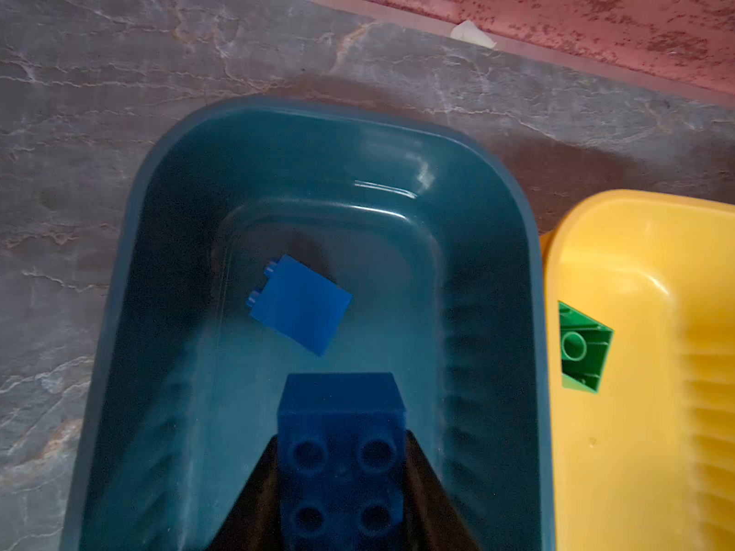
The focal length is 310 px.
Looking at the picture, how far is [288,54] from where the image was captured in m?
0.20

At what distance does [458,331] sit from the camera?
7.06 inches

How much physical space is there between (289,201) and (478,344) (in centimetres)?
12.5

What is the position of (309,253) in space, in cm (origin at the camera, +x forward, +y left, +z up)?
(17.8, 3.5, 1.2)

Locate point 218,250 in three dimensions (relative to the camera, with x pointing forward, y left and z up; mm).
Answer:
(164, 83, 13)

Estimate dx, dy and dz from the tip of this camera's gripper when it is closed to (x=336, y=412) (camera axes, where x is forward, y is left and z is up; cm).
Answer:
(-1.9, -0.2, 1.9)

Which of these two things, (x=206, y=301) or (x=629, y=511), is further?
(x=629, y=511)

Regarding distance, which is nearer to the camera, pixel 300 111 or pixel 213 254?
pixel 300 111

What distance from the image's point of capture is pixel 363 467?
0.07 m

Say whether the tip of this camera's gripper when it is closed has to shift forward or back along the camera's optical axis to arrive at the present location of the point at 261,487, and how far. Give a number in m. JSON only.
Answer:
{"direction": "back", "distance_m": 0.024}

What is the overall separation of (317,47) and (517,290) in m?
0.19

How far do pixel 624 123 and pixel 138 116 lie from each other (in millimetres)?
343

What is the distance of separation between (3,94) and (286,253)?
181 mm

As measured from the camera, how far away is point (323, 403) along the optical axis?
7.8 centimetres

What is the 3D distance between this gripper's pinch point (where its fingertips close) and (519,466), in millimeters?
83

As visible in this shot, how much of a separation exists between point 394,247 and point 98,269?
0.543ft

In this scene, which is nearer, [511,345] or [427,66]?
[511,345]

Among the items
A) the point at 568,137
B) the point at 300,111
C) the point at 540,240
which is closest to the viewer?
the point at 300,111

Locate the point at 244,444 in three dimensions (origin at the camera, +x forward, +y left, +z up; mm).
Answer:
(156, 64, -82)

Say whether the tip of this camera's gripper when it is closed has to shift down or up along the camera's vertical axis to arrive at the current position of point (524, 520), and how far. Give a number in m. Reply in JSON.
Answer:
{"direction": "down", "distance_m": 0.039}

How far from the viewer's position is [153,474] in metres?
0.13

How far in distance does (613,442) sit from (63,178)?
0.36m

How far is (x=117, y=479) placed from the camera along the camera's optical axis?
102 millimetres

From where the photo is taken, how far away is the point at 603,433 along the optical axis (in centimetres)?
20.5

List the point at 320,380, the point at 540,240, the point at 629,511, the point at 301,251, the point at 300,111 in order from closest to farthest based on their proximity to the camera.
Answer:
the point at 320,380, the point at 300,111, the point at 540,240, the point at 301,251, the point at 629,511

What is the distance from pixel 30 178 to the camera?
0.15 meters

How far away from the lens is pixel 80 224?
0.16 metres
